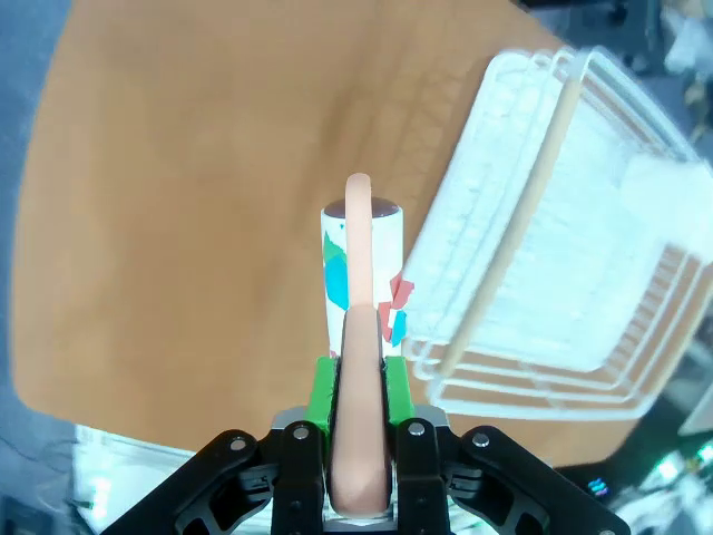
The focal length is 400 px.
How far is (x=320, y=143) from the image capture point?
0.34m

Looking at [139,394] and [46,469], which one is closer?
[139,394]

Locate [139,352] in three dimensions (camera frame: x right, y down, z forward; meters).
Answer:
(-0.221, 0.080, 0.370)

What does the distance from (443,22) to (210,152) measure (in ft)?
0.80

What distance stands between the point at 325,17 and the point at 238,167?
15.2 centimetres

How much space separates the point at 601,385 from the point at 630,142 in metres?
0.43

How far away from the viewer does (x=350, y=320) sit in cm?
15.7

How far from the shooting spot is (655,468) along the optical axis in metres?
1.27

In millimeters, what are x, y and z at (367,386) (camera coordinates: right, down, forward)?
(4, 37, 130)

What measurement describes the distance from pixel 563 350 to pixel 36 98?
1495 mm

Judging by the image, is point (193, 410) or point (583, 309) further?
point (583, 309)

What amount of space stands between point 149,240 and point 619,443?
41.11 inches

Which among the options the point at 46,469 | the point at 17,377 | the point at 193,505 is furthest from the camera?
the point at 46,469

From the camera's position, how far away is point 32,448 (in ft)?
4.13

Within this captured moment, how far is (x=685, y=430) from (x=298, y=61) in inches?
74.73

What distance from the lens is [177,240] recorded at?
1.114 feet

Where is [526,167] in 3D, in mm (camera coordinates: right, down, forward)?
(186, -116, 403)

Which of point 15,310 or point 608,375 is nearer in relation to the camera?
point 15,310

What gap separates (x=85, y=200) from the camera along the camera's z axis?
30.1 cm

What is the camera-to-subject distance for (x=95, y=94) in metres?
0.27

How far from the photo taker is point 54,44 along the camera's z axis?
0.83m

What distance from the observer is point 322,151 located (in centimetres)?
34.4

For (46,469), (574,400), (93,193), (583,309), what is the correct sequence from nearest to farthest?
(93,193)
(583,309)
(574,400)
(46,469)
